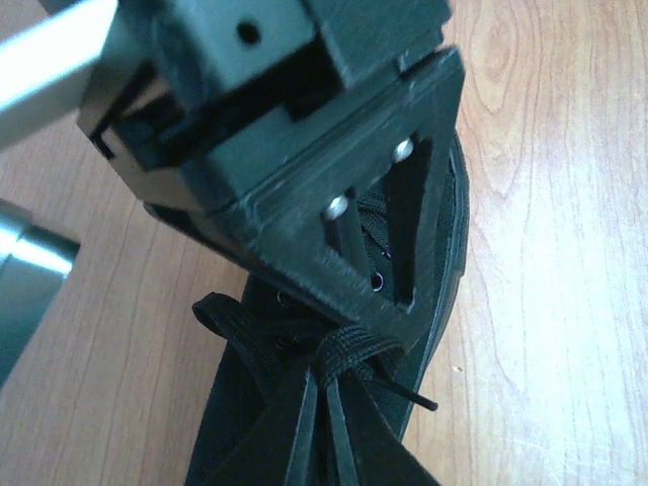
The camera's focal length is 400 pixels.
**Question:** The point at (513, 62) — depth? [metres]
**Answer:** Somewhere near 0.230 m.

**Question:** The point at (141, 374) — depth? [metres]
**Answer:** Somewhere near 0.190 m.

**Question:** The point at (606, 226) — depth? [metres]
**Answer:** Somewhere near 0.196 m.

**Question:** The point at (45, 133) — depth? [metres]
**Answer:** Somewhere near 0.236 m.

**Question:** The point at (58, 347) — depth? [metres]
**Answer:** Somewhere near 0.196 m.

**Question:** The point at (515, 397) — depth? [metres]
**Answer:** Somewhere near 0.176 m.

**Question:** How far does the point at (47, 347) lie from the point of view of this shot? [metres]
**Answer:** Maybe 0.197 m.

**Question:** What is the distance between the point at (47, 347) and the point at (45, 133), measured point to point? [metres]
**Answer:** They're about 0.128 m apart.

